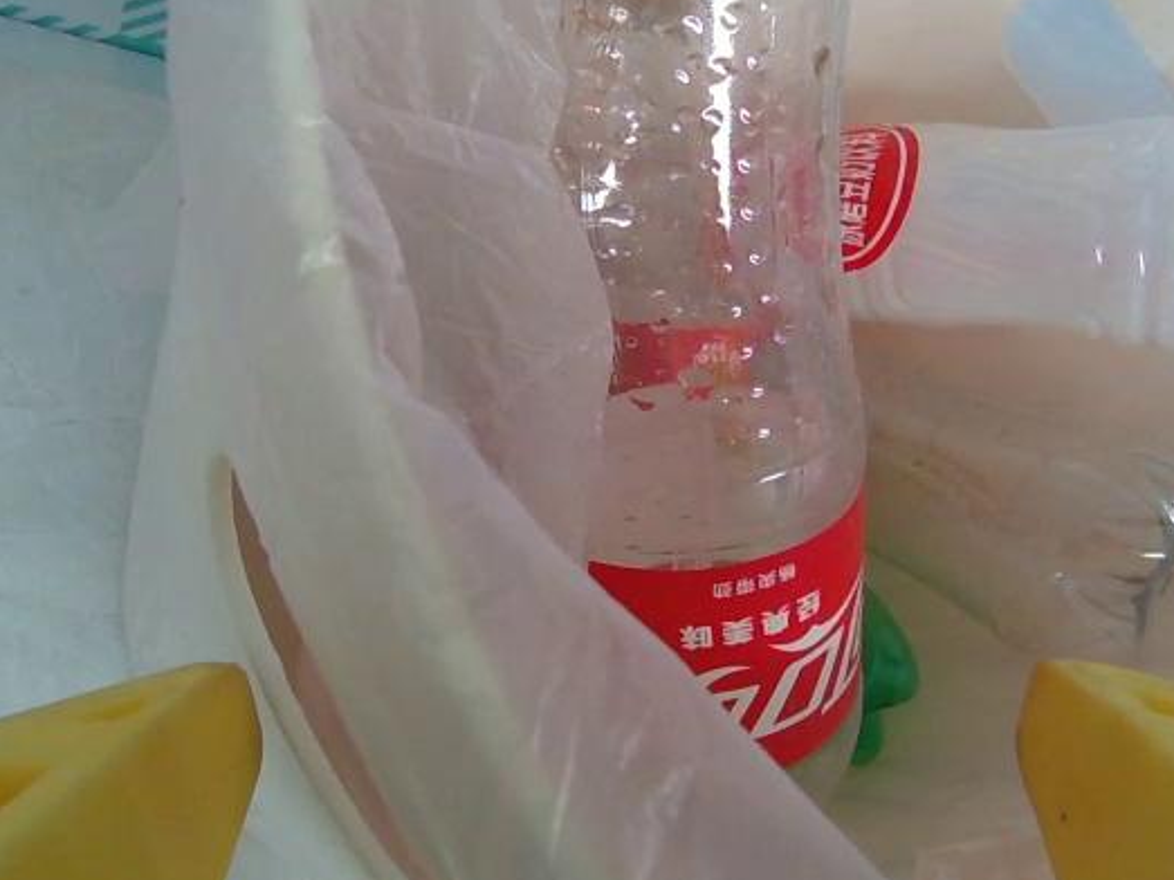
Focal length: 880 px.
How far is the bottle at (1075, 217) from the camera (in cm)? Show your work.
Physical span ~ 4.9 cm
Opposite edges: (1075, 129), (1075, 328)
Span in pixels = 328 - 129 = 199 px
Depth = focal length * physical span / span in pixels = 880 * 4.9 / 199 = 21.7 cm
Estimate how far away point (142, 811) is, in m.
0.073
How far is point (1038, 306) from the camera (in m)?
0.215
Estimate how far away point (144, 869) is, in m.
0.073
